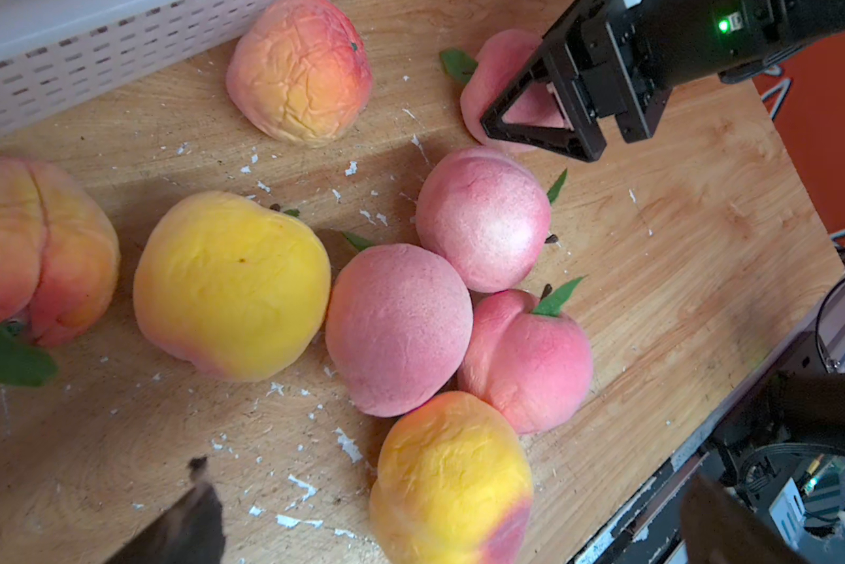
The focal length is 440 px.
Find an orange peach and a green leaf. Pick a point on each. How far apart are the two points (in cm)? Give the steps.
Orange peach: at (300, 76), depth ~ 21.2 cm
Green leaf: at (0, 356), depth ~ 16.0 cm
Offset in the image plane ~ 14.9 cm
Depth offset = 21.2 - 16.0 = 5.2 cm
Total distance = sqrt(offset in the image plane**2 + depth offset**2) = sqrt(14.9**2 + 5.2**2) = 15.8 cm
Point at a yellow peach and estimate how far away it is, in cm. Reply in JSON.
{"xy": [231, 280], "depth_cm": 16.9}
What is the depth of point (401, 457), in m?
0.196
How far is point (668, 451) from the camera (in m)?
0.335
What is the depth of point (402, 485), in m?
0.189
